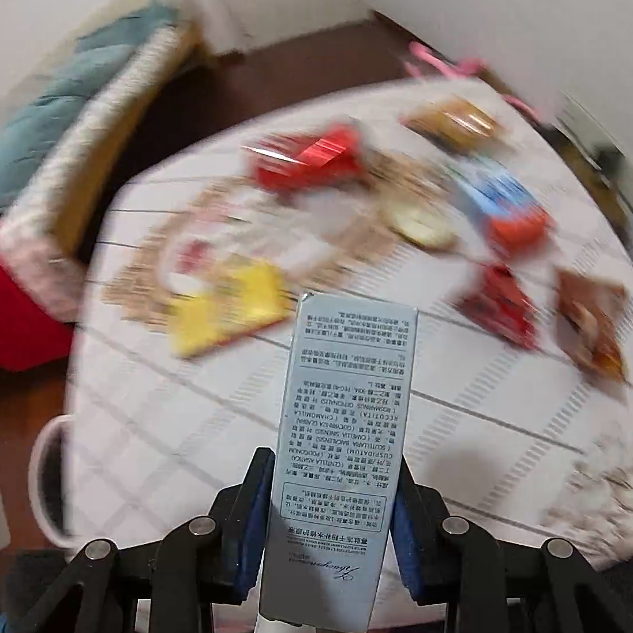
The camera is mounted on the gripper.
Q1. To crop away whatever lies beyond the red packet at column 308, row 156, on the side opposite the blue-and-red pack, which edge of the image would you trim, right or left?
A1. left

Q2. If the image's left-right axis were reversed, which side of the yellow packet at column 232, row 308 would the blue-and-red pack be on: left or right?
A2. left

Q3. Were the photo printed and hung upside down on a wall, which of the blue-and-red pack or the yellow packet at column 232, row 308 would be seen nearer the floor?
A3. the blue-and-red pack

